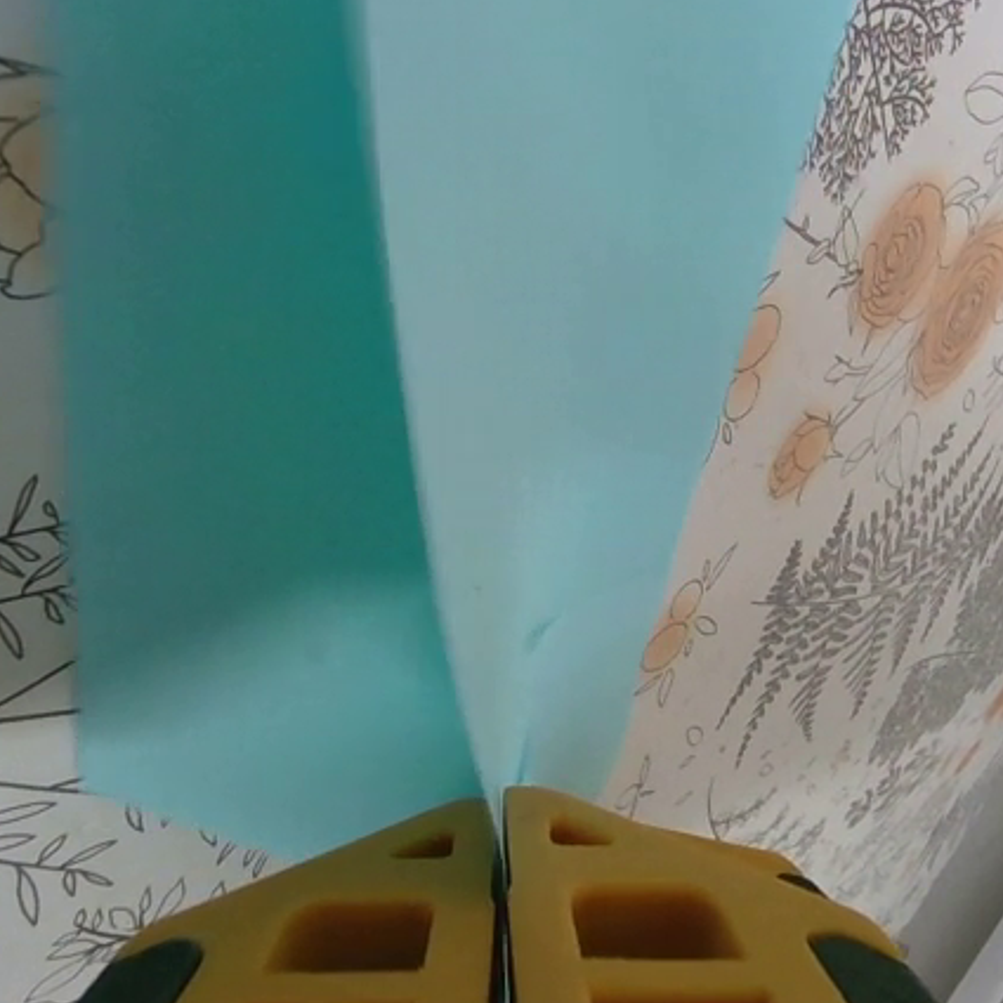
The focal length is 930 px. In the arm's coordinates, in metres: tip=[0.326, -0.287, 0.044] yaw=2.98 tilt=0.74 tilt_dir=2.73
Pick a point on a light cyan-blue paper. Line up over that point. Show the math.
Light cyan-blue paper: at (423, 197)
Where the gripper would land: (335, 676)
Offset right in the picture: about 0.018 m
Offset up in the picture: about 0.054 m
Picture right, in the arm's axes = (cos(yaw), sin(yaw)) = (cos(2.98), sin(2.98)) = (-0.987, 0.161)
Picture up, in the arm's axes = (-sin(yaw), cos(yaw)) = (-0.161, -0.987)
Move = offset right * picture right + offset up * picture up = 0.018 * (-0.987, 0.161) + 0.054 * (-0.161, -0.987) = (-0.026, -0.050) m
Target = tip + move = (0.326, -0.287) + (-0.026, -0.050) = (0.300, -0.337) m
Distance to move = sqrt((-0.026)^2 + (-0.050)^2) = 0.056 m
Lined up before moving (within 0.02 m)? 0.056 >= 0.02, so no
